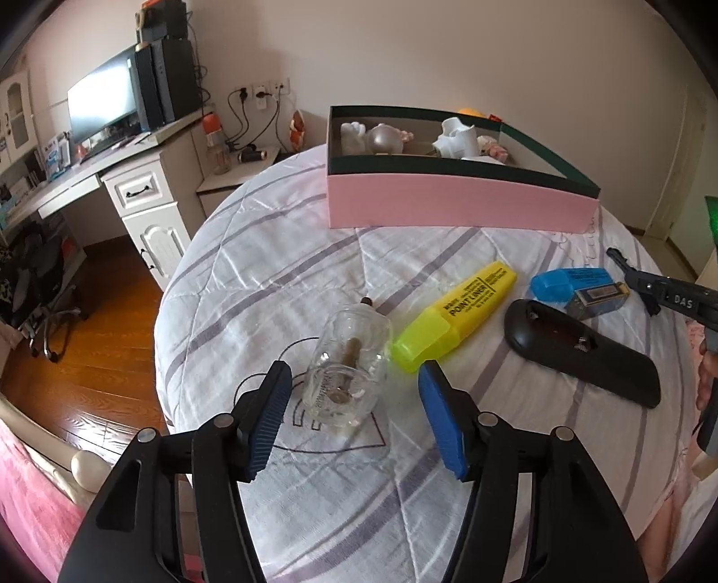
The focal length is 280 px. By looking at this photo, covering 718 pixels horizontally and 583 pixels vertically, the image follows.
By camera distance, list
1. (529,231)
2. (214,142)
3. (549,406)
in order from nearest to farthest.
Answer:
(549,406) < (529,231) < (214,142)

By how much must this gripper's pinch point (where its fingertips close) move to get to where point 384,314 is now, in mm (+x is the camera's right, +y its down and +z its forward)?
(18, -24, 22)

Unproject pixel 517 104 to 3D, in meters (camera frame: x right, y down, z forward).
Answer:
(0.876, -1.013, 1.010)

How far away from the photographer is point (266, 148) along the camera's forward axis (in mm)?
1128

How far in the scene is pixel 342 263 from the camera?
181 mm

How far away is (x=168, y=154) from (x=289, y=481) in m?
0.989

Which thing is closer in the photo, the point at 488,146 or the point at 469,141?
the point at 469,141

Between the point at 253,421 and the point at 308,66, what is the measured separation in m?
1.331

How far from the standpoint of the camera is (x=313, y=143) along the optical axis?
3.876 feet

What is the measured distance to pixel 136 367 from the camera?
856 mm

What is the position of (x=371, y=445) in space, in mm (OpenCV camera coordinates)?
(8, 64, 104)

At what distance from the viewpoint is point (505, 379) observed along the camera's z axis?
123 mm

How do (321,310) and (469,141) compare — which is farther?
(469,141)

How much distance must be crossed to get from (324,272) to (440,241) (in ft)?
0.298

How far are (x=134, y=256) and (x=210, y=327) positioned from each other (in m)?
1.745

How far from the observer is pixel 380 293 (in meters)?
0.163

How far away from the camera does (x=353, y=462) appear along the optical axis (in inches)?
3.92

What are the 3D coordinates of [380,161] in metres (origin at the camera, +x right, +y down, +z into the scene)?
(0.019, -0.093, 0.177)

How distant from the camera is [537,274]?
16.2cm

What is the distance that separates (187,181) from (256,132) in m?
0.455

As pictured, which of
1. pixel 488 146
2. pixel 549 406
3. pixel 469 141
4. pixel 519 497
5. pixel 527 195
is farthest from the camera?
pixel 488 146

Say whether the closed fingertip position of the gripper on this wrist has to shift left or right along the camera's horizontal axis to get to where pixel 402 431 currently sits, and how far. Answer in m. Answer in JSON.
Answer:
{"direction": "right", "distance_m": 0.022}

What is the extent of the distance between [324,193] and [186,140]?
92.2 cm

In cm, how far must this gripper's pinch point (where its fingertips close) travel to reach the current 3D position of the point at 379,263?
7.7

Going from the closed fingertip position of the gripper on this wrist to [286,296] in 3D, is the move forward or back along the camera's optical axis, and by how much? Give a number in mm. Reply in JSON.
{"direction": "forward", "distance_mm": 30}

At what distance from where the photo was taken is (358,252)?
189mm
